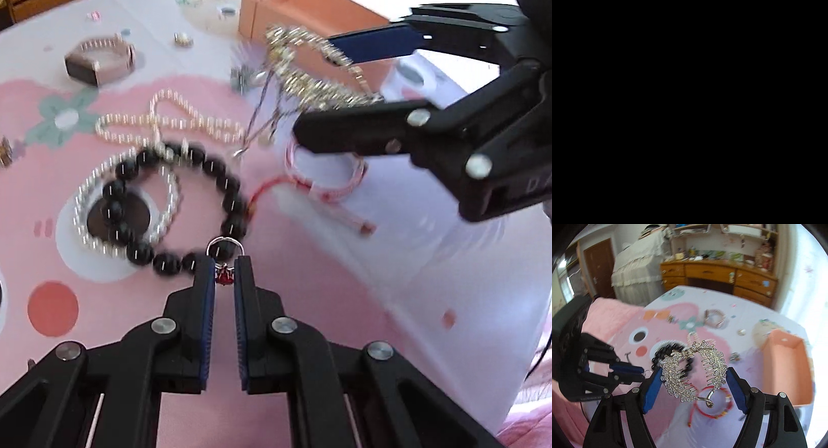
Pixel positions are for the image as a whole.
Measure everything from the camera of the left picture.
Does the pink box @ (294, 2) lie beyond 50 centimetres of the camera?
Nope
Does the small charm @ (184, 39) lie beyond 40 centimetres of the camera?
Nope
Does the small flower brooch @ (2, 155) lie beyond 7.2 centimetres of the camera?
Yep
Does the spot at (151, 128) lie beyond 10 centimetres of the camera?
Yep
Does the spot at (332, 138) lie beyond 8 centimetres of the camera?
Yep
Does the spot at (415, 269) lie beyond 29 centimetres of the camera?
Nope
